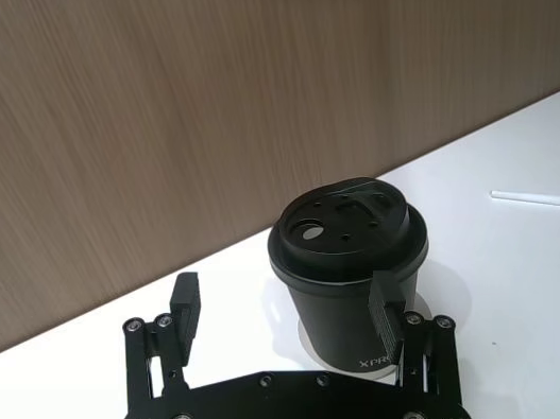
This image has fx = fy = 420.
Of the point at x=536, y=373 and the point at x=389, y=313, which has the smaller depth? point at x=389, y=313
The point at x=329, y=180 to the point at x=213, y=62, how far (m)? Digits only. 0.179
Would the point at x=329, y=180 be more than 0.8 m from the camera in this shot? Return a boolean. False
Distance between the point at x=382, y=303 and the point at x=389, y=313 please
(Unit: m) Digits only. 0.005
Estimate the distance that separates the point at x=536, y=373 and the point at x=448, y=412. (Unit: m) Digits only. 0.175
